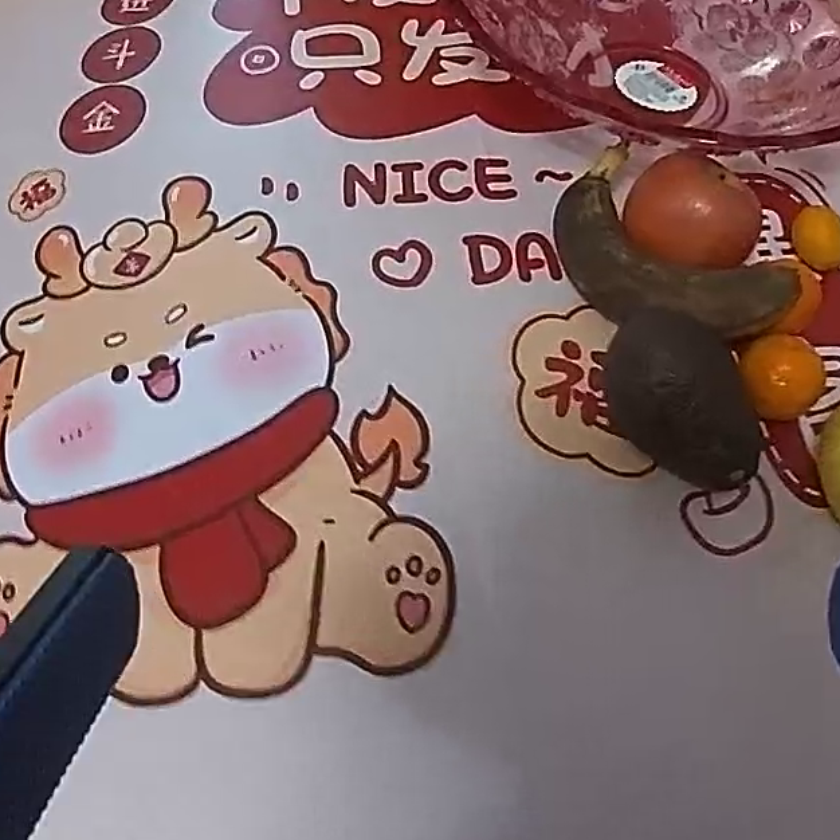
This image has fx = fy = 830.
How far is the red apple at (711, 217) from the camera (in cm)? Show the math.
Physical size ~ 6.7 cm
Edge pixels: (629, 190), (759, 233)
Apparent size = sqrt((759 - 629)**2 + (233 - 190)**2) = 137 px
Depth = focal length * physical size / apparent size = 830 * 6.7 / 137 = 40.6 cm
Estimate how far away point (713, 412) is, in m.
0.323
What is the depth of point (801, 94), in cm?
47.6
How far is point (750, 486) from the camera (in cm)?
34.9
